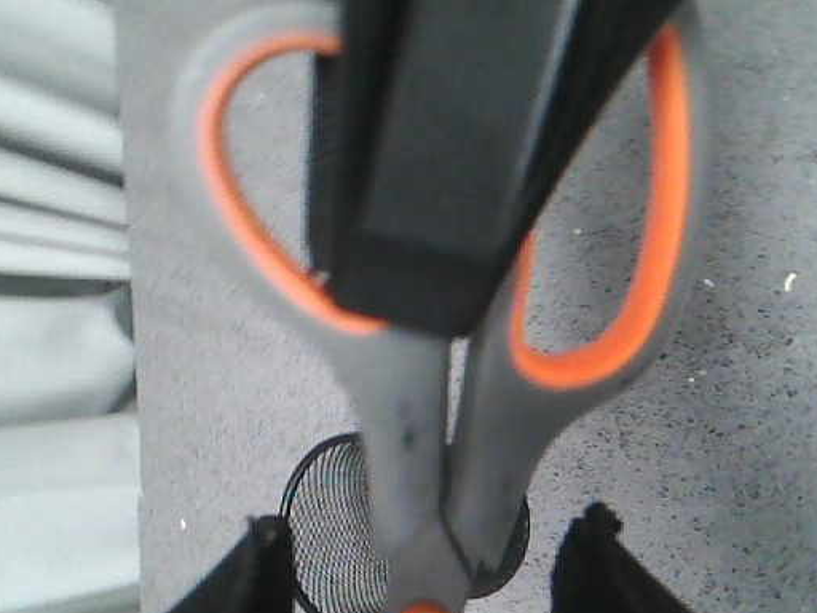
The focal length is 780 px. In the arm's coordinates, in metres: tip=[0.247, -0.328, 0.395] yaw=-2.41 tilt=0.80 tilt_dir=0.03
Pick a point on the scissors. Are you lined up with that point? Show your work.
Scissors: at (445, 518)
Going straight down, the gripper lands at: (475, 563)
Gap right in the picture ≈ -0.004 m
Gap up in the picture ≈ 0.008 m
Picture right, in the arm's axes = (cos(yaw), sin(yaw)) = (cos(-2.41), sin(-2.41)) = (-0.744, -0.668)
Picture up, in the arm's axes = (-sin(yaw), cos(yaw)) = (0.668, -0.744)
Move = gap right × picture right + gap up × picture up = -0.004 × (-0.744, -0.668) + 0.008 × (0.668, -0.744) = (0.008, -0.003) m
Target = tip + move = (0.247, -0.328) + (0.008, -0.003) = (0.255, -0.331) m
Distance to move = √(0.008² + (-0.003)²) = 0.009 m
Lined up (within 0.02 m)? 0.009 < 0.02, so yes
